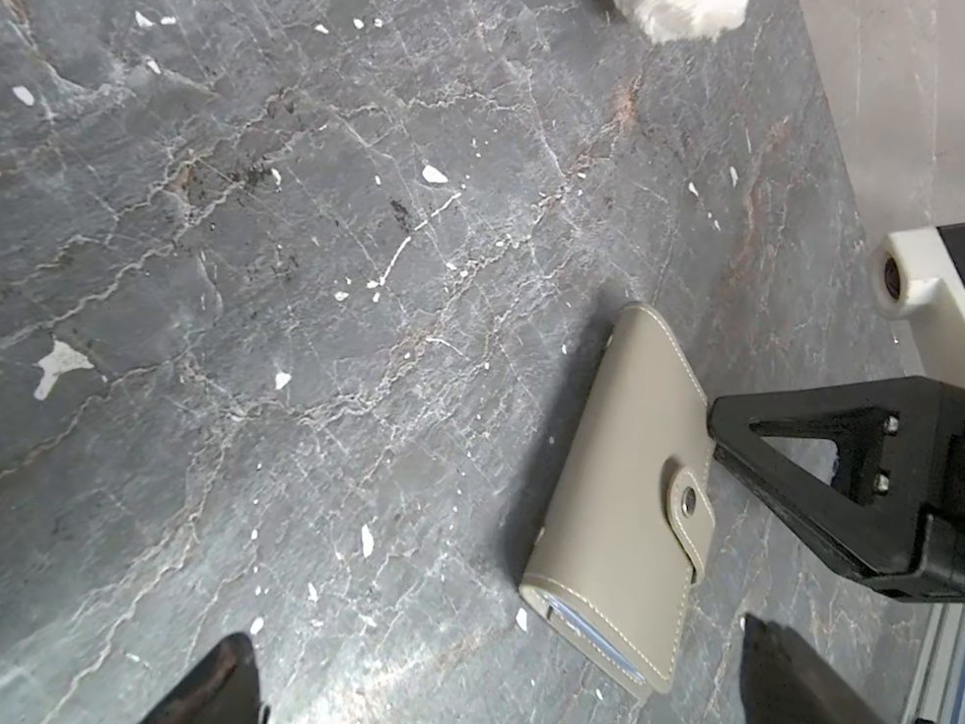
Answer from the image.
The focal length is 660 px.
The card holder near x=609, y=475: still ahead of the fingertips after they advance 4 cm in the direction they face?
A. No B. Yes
B
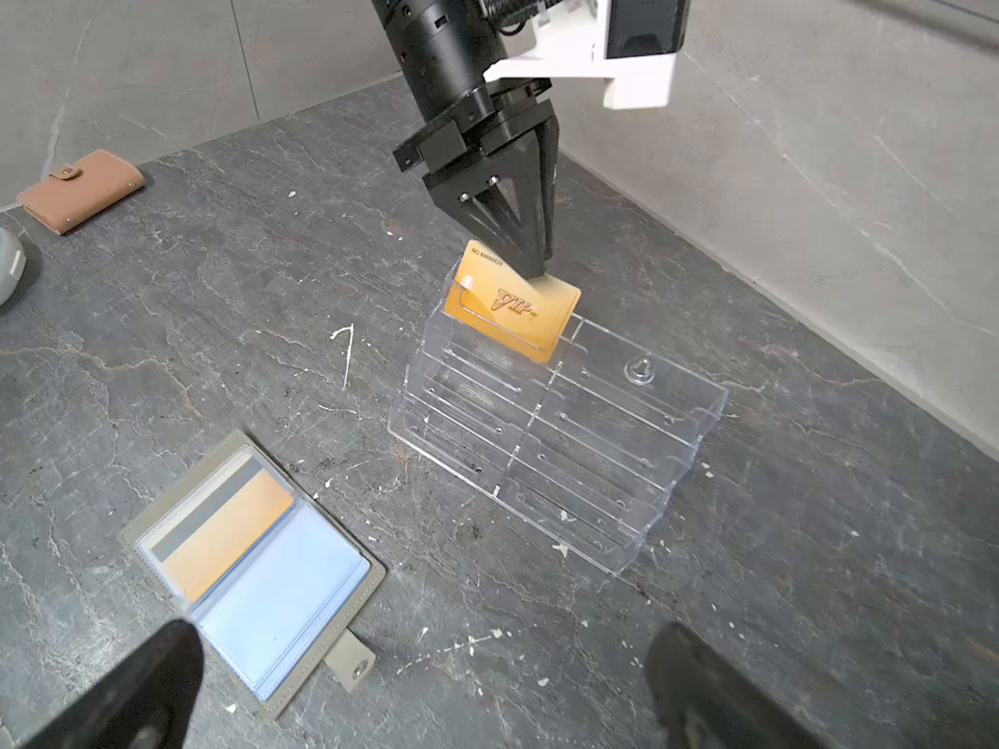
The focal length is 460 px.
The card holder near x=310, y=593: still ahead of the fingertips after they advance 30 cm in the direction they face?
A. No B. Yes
A
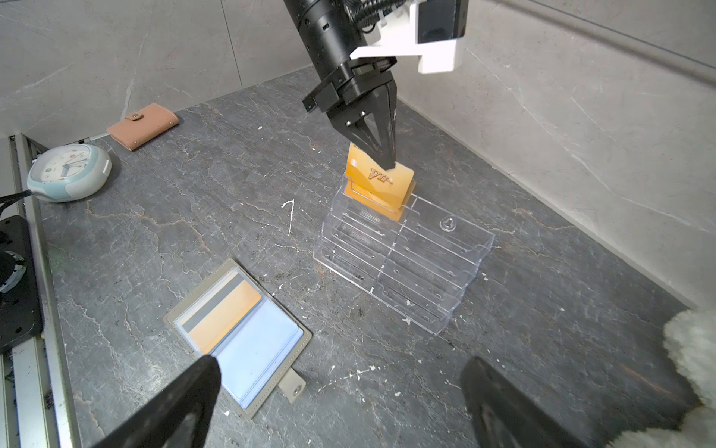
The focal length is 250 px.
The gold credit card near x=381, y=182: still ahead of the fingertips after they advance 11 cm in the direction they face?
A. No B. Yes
B
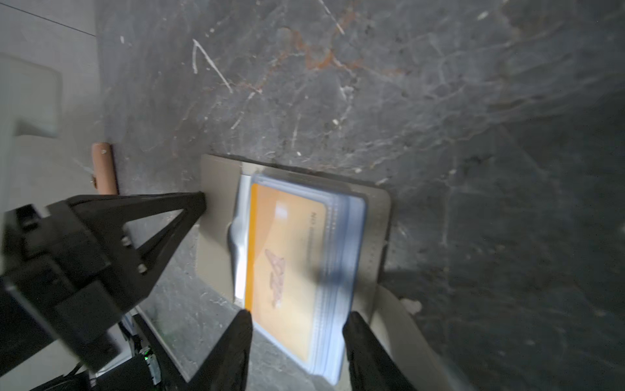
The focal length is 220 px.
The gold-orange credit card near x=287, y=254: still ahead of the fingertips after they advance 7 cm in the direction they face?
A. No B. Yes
A
